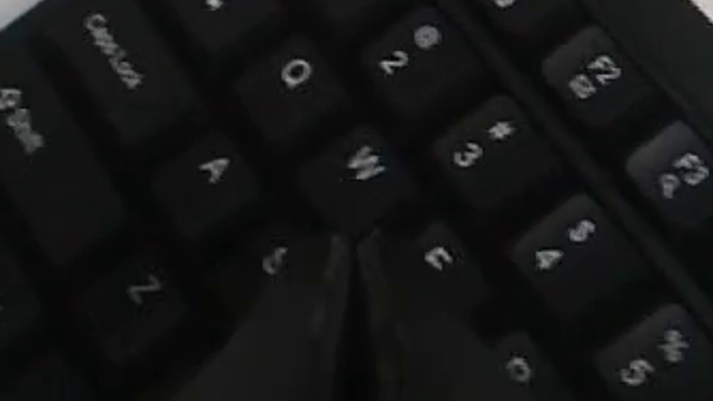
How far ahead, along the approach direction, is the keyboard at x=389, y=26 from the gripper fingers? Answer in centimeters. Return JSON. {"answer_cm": 5.8}
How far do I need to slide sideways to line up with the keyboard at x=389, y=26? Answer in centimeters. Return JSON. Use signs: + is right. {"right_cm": 0.7}
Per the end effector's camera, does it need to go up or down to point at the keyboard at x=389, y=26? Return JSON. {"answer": "up"}
